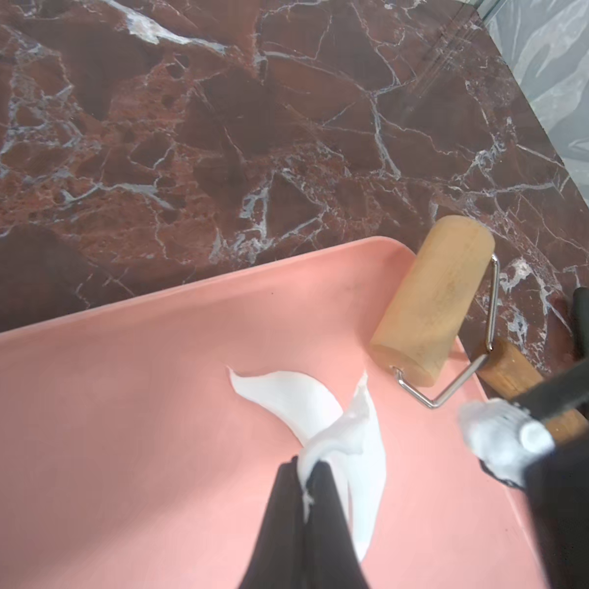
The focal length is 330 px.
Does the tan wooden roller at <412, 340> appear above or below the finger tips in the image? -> Above
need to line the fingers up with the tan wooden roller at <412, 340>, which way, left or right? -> right
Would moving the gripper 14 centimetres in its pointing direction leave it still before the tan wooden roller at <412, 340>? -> Nope
